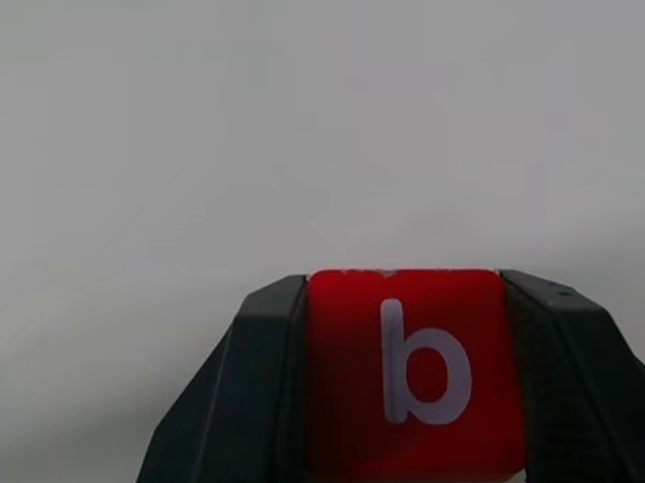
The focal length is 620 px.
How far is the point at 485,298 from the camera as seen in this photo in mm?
93

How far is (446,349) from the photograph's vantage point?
0.290 ft

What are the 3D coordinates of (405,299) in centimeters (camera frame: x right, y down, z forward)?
(1.2, 0.9, 9.2)

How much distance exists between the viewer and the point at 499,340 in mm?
89

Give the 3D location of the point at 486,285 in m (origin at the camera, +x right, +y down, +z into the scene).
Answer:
(0.025, 0.007, 0.094)

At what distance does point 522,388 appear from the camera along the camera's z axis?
0.085 m

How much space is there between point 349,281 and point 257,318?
19 mm

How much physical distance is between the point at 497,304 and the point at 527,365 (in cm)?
1.2

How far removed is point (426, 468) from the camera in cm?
8.5

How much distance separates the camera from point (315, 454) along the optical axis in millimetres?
82

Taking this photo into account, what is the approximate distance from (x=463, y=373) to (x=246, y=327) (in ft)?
0.104

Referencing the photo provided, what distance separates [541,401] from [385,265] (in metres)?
0.045

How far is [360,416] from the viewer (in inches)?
3.33

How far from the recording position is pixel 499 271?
97 millimetres

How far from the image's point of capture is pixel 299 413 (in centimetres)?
7.9

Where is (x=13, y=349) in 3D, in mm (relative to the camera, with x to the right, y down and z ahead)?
(-54, 19, 109)
